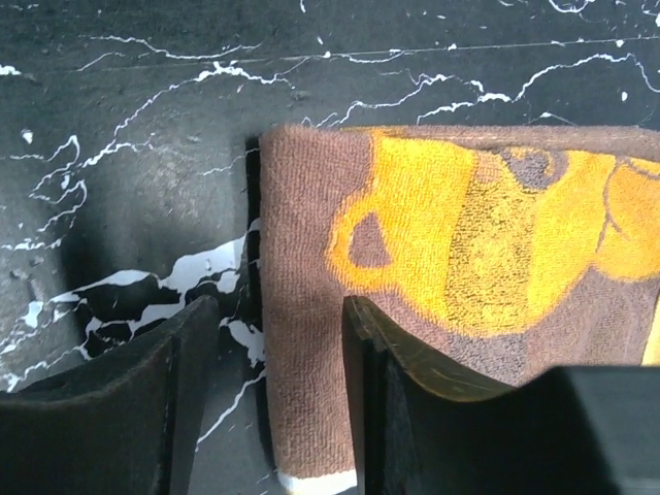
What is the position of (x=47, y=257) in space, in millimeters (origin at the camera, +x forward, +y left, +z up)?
(126, 83, -3)

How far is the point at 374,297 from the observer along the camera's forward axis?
0.539ft

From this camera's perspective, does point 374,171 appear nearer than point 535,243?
Yes

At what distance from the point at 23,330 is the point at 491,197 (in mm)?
167

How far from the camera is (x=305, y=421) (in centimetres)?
15.7

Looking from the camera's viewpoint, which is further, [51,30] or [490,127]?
[490,127]

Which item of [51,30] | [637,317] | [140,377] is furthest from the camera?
[637,317]

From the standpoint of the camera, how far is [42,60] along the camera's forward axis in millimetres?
121

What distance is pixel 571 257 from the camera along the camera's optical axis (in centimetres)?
21.2

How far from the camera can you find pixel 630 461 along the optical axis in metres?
0.031

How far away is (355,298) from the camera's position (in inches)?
5.45

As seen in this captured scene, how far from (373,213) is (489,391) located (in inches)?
3.55

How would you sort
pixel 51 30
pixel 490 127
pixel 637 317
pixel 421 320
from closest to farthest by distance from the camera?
pixel 51 30 < pixel 421 320 < pixel 490 127 < pixel 637 317

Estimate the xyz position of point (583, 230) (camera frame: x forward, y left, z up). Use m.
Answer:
(0.213, -0.117, 0.008)

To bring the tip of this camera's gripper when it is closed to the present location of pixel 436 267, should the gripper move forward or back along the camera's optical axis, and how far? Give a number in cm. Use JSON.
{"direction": "forward", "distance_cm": 2.6}

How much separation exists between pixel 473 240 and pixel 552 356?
0.078 m

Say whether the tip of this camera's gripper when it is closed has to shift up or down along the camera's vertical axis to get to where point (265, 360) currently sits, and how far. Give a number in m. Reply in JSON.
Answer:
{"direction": "down", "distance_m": 0.021}

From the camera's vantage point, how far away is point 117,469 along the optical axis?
64 mm

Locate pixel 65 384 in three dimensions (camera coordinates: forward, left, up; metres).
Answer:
(0.072, 0.044, -0.023)

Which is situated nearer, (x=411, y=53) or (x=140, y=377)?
(x=140, y=377)

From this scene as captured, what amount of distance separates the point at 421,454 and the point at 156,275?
107 millimetres

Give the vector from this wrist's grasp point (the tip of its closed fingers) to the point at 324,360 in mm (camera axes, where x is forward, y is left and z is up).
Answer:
(9, -15, -21)

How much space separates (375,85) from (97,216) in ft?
0.362

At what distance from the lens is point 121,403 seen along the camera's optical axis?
0.217 ft

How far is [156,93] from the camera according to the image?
136 millimetres

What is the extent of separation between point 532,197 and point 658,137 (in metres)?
0.100

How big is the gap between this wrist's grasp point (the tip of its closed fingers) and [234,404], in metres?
0.043
